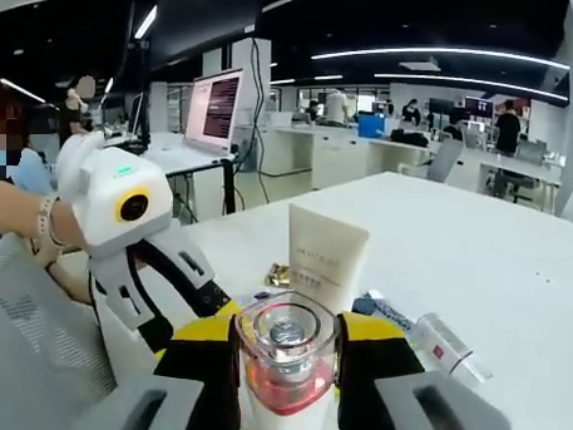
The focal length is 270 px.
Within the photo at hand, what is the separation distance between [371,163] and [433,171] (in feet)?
2.765

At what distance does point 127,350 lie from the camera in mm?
247

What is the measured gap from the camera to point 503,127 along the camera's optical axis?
275.9 centimetres

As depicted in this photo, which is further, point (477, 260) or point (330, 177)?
point (330, 177)

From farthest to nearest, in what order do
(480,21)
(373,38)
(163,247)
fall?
(373,38), (480,21), (163,247)

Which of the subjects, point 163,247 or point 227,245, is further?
point 227,245

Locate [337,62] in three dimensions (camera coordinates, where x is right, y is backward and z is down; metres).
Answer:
(1.077, -4.820, -3.193)

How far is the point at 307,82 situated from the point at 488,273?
5578 mm

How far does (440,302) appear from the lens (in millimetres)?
334

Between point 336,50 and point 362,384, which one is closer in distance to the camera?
point 362,384

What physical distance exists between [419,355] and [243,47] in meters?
5.016

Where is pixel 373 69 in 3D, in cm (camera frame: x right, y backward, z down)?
(186.3, -486.2, -310.5)

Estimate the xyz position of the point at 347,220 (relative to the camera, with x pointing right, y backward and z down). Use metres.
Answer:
(0.149, -0.632, 0.013)

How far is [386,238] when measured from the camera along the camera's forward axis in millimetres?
538

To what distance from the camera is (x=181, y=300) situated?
35.0 cm

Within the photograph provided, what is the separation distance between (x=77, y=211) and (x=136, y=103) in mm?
1444

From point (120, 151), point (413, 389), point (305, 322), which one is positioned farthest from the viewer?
point (120, 151)

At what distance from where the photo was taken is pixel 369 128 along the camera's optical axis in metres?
2.680

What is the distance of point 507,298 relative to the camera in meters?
0.308

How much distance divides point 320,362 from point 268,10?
456.1 cm

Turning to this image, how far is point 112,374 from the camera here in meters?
0.219

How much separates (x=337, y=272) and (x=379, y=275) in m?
0.295

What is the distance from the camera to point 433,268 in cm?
41.9
